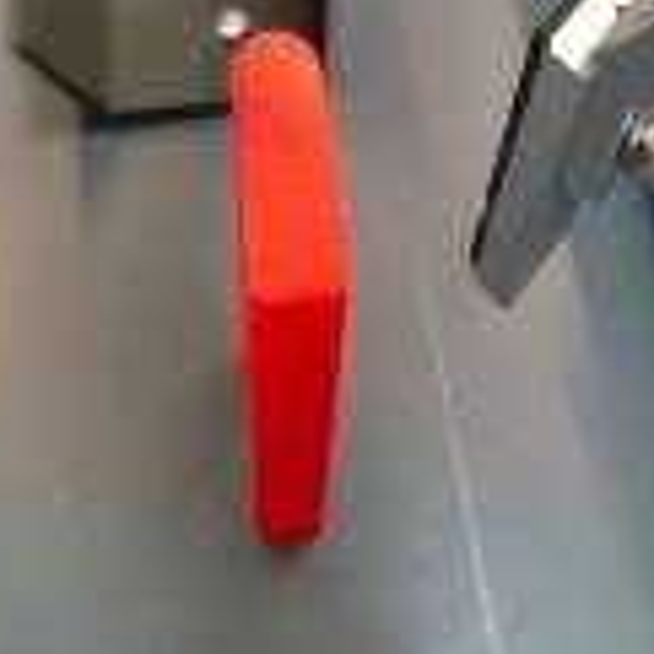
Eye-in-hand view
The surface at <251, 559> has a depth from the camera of 24.4 centimetres.
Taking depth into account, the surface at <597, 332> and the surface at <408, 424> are 6.7 centimetres apart.
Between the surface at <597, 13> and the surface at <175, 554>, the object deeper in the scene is the surface at <175, 554>.
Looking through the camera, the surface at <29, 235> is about 27.9 centimetres away.
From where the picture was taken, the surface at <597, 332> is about 27.9 centimetres away.
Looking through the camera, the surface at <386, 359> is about 27.1 centimetres away.
